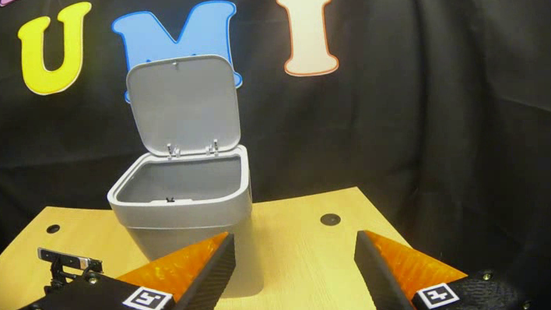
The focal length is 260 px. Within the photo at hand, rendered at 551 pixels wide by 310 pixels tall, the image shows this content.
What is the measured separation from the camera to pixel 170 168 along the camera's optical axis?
461 millimetres

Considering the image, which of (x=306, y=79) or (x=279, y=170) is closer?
(x=306, y=79)

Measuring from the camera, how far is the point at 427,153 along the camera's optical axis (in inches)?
28.46

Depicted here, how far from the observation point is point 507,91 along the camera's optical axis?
416mm

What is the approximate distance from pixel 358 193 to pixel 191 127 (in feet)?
1.94

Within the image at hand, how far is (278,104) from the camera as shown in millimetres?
714

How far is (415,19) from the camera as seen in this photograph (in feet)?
1.95

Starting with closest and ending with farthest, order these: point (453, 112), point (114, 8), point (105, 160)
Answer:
point (114, 8), point (453, 112), point (105, 160)

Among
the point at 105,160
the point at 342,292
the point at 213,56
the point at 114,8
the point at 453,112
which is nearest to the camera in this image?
the point at 213,56

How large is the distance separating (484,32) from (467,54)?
0.10 meters

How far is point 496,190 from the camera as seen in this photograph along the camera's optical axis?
0.52 m

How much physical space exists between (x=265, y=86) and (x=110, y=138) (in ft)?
1.69

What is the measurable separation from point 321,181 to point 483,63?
0.68 meters

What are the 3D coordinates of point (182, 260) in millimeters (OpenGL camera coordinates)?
(-49, -63, -113)

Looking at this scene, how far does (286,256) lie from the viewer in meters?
0.54

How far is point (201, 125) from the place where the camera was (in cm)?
44.1

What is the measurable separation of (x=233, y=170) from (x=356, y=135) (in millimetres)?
476

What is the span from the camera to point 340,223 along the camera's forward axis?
0.65 metres

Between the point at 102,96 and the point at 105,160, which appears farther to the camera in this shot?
the point at 105,160

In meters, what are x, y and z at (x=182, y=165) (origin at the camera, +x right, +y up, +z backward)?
(-0.183, -0.026, -0.465)

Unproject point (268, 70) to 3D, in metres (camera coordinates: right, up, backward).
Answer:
(-0.024, 0.269, -0.664)

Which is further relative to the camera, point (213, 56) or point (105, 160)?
point (105, 160)

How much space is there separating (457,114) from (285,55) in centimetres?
56.0
